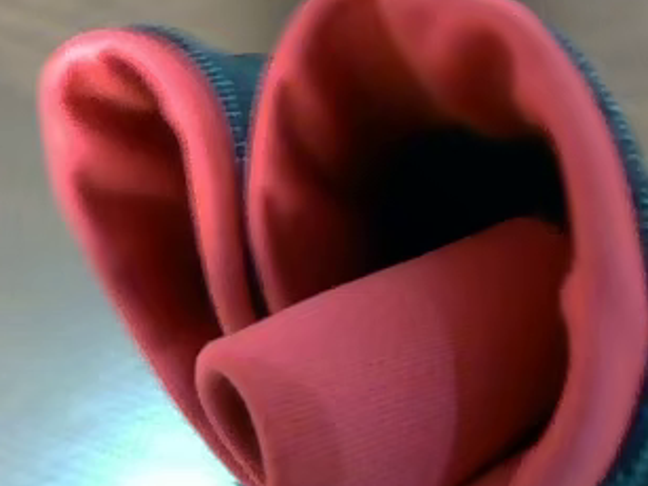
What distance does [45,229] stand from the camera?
0.768 ft

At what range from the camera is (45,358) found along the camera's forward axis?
234 millimetres

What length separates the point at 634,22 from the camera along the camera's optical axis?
0.24 metres

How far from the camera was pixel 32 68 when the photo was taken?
23.4cm

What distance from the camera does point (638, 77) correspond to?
24.3 cm

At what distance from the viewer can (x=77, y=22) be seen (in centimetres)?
23.5

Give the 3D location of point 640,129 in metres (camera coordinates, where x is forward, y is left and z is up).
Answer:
(0.243, -0.114, 0.040)

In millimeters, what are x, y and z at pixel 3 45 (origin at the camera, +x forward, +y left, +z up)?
(234, 107, 66)

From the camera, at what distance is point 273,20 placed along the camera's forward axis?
0.24 m

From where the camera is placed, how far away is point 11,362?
23.4 cm

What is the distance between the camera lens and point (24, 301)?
23.4cm
